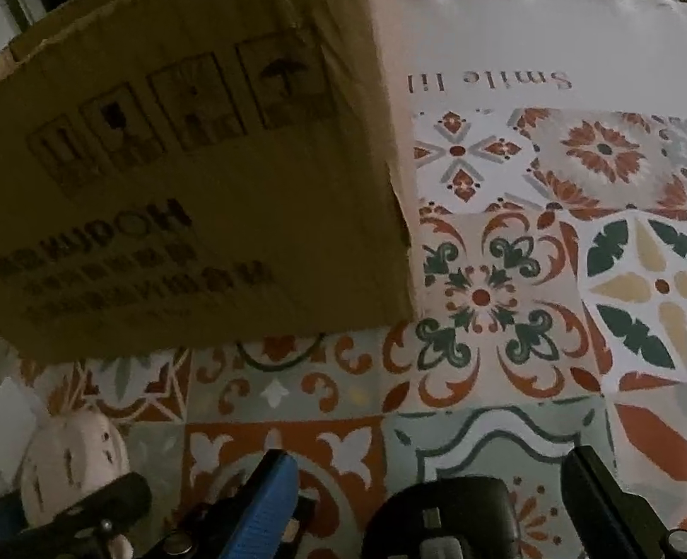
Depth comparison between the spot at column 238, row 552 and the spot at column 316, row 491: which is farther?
spot at column 316, row 491
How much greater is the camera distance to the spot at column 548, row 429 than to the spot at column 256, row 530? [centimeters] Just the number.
6.1
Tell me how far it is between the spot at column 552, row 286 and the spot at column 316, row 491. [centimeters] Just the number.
13.5
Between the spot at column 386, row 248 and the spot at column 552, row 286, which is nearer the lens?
spot at column 386, row 248
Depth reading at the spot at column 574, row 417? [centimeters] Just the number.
14.7
